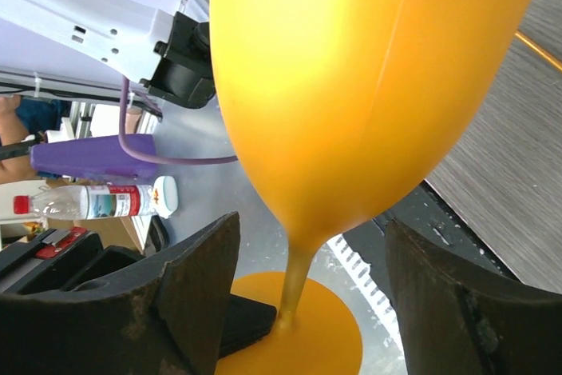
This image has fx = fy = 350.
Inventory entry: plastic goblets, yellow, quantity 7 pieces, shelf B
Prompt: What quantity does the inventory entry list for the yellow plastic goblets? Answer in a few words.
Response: 7 pieces

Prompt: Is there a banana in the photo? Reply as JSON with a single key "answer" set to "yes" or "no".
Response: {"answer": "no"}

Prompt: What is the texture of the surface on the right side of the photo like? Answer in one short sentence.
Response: It is grey with a fine, streaky wood-grain look.

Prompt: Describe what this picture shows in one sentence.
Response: A large yellow goblet-shaped object with a thin stem and round base is seen between black gripper fingers, with a clear plastic bottle, a purple container and a white robot-like arm in the background.

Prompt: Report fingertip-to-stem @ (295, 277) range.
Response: 2.4 cm

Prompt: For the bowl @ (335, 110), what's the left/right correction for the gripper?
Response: right: 0.8 cm

